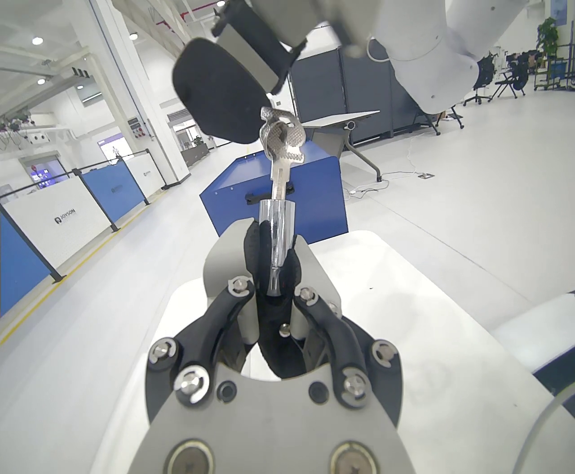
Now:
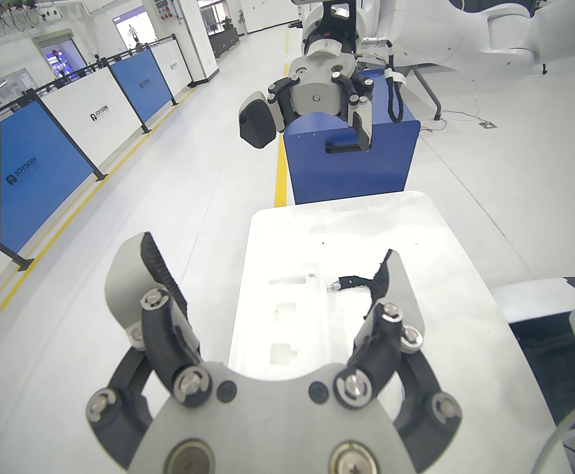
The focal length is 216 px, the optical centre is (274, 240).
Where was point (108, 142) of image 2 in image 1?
[71, 243]
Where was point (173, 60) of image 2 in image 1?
[146, 169]
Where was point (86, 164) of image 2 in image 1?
[43, 267]
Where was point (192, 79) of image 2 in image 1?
[165, 182]
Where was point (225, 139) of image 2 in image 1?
[191, 227]
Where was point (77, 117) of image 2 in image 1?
[40, 221]
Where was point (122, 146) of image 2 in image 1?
[88, 246]
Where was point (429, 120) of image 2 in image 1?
[372, 183]
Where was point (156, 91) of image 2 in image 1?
[128, 194]
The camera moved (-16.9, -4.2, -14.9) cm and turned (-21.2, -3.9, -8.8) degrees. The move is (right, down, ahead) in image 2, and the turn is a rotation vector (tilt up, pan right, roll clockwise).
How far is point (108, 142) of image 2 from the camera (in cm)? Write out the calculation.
In image 1: (71, 243)
Lens distortion: too large to triangulate
Estimated depth ≈ 302.5 cm
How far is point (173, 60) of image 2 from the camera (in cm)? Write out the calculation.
In image 1: (146, 169)
Lens distortion: too large to triangulate
Estimated depth ≈ 453.4 cm
